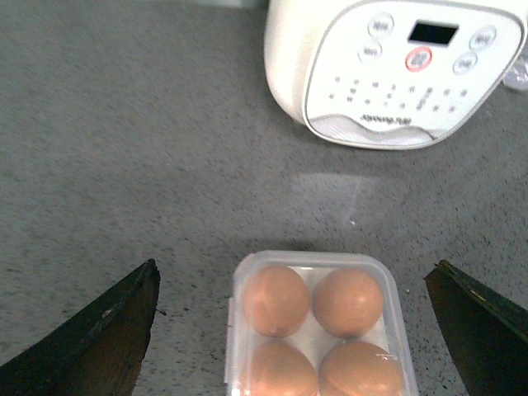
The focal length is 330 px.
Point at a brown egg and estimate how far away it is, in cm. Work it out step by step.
Position in the image: (349, 296)
Edge pixels: (323, 327), (373, 277)
Size in pixels = sqrt((373 - 323)^2 + (327 - 277)^2) = 71 px
True size: about 4.3 cm
Depth = focal length * true size / size in pixels = 330 * 4.3 / 71 = 20.0 cm
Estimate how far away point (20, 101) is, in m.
0.34
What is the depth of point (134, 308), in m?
0.08
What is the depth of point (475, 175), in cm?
35.0
